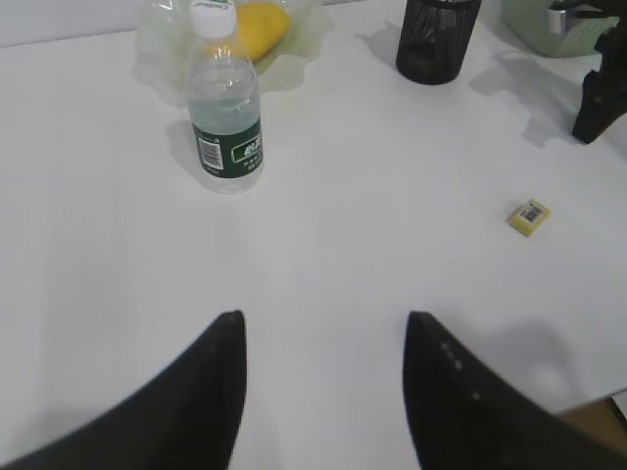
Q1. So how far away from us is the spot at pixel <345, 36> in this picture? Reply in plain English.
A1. Seen from the camera, the spot at pixel <345, 36> lies at a depth of 62.6 cm.

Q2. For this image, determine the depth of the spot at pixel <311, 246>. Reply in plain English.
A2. The depth of the spot at pixel <311, 246> is 41.9 cm.

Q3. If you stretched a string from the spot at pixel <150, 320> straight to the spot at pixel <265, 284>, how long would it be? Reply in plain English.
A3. Between the spot at pixel <150, 320> and the spot at pixel <265, 284>, the distance is 9.2 cm.

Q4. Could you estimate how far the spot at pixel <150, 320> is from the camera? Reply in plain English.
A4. The distance from the camera to the spot at pixel <150, 320> is 37.1 cm.

